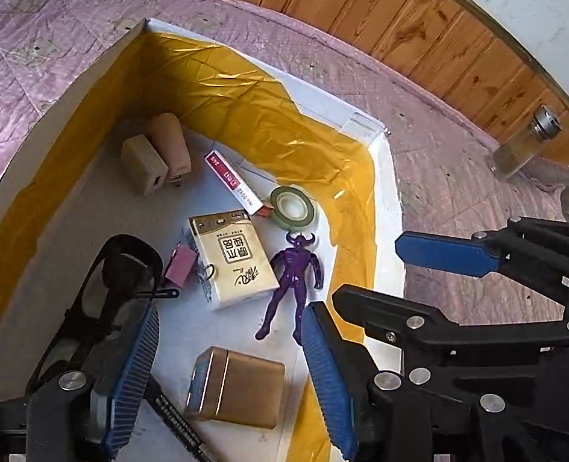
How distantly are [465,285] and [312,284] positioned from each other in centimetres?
25.0

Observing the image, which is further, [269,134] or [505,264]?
[269,134]

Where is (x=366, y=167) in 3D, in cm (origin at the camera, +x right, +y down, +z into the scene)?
(7.4, -5.6, 32.3)

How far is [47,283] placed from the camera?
229mm

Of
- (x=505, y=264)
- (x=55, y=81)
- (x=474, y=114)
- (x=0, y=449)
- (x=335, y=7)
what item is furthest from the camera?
(x=474, y=114)

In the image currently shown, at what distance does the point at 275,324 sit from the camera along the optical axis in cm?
30.2

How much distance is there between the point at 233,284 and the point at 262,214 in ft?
0.302

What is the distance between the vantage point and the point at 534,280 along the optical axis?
14.4cm

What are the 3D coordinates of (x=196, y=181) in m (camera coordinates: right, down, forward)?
(-0.082, -0.047, 0.336)

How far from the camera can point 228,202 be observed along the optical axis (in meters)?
0.342

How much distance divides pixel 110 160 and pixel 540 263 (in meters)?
0.326

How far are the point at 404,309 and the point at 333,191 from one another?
23.7cm

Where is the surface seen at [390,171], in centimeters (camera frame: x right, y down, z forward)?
(8.4, -4.5, 27.8)

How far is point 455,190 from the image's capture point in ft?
1.837

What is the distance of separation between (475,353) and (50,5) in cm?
57.9

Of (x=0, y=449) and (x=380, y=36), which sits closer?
(x=0, y=449)

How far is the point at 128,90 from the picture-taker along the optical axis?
0.284 m

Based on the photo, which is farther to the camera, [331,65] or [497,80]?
[497,80]

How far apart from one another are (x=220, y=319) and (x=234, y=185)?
118 millimetres

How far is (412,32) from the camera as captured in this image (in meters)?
0.584

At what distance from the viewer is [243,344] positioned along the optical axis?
0.281 metres

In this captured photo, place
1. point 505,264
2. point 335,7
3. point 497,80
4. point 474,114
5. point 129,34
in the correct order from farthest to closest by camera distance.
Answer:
point 474,114 > point 497,80 > point 335,7 > point 129,34 > point 505,264

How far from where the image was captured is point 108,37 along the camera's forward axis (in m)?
0.386
